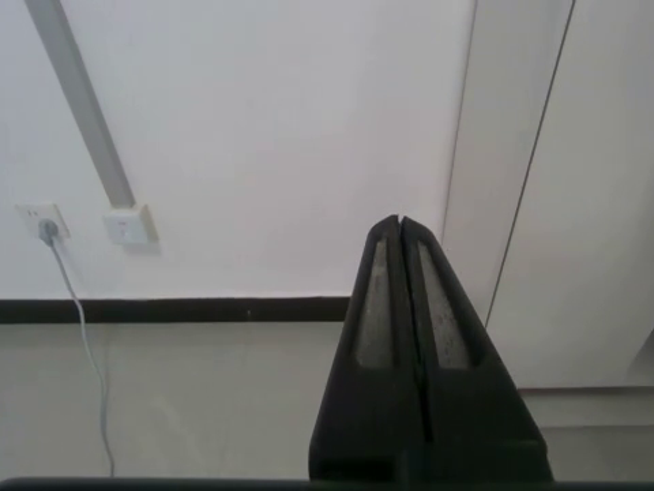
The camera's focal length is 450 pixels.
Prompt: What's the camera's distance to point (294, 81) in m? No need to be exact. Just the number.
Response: 0.55

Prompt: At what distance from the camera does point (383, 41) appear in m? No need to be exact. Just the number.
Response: 0.52

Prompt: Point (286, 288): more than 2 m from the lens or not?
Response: no

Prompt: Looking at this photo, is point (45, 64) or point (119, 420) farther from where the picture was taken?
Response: point (119, 420)

